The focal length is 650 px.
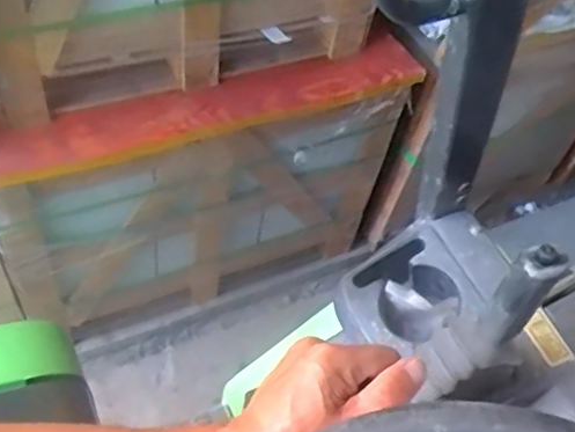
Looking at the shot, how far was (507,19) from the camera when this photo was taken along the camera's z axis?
0.561 meters

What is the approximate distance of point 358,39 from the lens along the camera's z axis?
5.203 ft

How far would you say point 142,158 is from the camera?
142.3 cm

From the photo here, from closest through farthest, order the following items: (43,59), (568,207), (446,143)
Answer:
(446,143), (43,59), (568,207)

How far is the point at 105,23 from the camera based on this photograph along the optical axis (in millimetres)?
1257

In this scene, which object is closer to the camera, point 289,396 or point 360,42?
point 289,396

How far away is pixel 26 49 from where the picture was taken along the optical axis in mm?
1216

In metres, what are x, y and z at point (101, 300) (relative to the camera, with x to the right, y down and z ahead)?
(-0.535, 0.243, 1.841)

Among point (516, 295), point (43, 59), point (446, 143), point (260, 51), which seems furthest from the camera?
point (260, 51)

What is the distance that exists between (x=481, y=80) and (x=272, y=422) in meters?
0.397

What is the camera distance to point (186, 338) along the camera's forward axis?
83.46 inches

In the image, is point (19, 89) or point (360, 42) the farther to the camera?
point (360, 42)

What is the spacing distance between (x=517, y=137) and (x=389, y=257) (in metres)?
1.533

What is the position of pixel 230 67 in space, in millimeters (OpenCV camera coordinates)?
(-130, -339, 1494)

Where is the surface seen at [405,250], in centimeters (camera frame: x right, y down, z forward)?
(14.2, 4.2, 79.1)

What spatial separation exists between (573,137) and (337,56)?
120.2 cm

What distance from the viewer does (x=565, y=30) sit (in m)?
1.722

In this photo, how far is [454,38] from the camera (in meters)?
0.559

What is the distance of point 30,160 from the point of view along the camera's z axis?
1280mm

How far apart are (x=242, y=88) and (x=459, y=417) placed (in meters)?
1.300

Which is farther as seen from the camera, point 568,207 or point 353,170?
point 568,207

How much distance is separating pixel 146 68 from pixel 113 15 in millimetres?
161

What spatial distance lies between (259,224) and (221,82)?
1.667 ft
